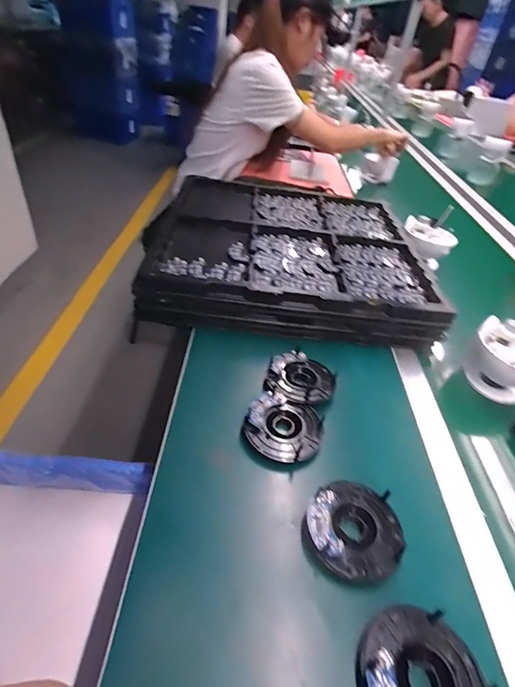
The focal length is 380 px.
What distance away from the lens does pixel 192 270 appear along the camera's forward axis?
66.2cm

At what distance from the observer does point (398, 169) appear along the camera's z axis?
3.996ft

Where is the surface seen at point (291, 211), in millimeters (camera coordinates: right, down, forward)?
(81, -314, 904)

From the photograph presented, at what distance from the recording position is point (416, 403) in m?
0.58

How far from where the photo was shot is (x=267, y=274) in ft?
2.19

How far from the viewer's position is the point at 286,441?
483 mm

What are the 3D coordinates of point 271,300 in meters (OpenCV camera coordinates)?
(0.022, -0.069, 0.619)

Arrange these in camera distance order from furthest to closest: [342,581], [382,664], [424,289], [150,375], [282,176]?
[150,375], [282,176], [424,289], [342,581], [382,664]

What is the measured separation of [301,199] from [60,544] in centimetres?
88.2

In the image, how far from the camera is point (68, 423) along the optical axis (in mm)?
1562

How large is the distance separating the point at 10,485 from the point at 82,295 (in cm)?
136.9

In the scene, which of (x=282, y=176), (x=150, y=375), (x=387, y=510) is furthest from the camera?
(x=150, y=375)

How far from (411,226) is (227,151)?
67.2cm

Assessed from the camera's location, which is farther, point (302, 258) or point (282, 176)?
point (282, 176)

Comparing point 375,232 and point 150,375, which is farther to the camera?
point 150,375

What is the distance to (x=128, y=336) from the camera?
169.9cm

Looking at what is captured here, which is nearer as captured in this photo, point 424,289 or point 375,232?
point 424,289

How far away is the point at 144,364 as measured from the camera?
166.8 centimetres

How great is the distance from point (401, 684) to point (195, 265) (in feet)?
1.93

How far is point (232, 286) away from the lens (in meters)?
0.61

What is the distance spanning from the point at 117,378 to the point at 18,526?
1.12 meters

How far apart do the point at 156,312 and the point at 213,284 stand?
0.372 feet

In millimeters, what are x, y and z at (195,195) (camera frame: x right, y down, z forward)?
(-140, -334, 860)
